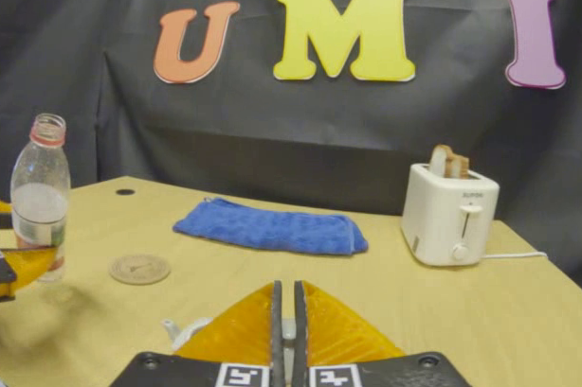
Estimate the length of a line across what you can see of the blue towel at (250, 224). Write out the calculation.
True span: about 35.8 cm
Opposite edges: (186, 216), (366, 241)
Span in pixels = sqrt((366 - 186)^2 + (241 - 216)^2) = 182 px
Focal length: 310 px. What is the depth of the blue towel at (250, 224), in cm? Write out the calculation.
Distance from the camera = focal length * true span / span in pixels = 310 * 35.8 / 182 = 61.0 cm
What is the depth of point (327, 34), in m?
0.741
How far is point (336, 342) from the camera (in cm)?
9.0
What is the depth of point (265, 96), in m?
0.851
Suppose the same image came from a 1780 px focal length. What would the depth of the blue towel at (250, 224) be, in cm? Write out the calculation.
Distance from the camera = focal length * true span / span in pixels = 1780 * 35.8 / 182 = 350.1 cm
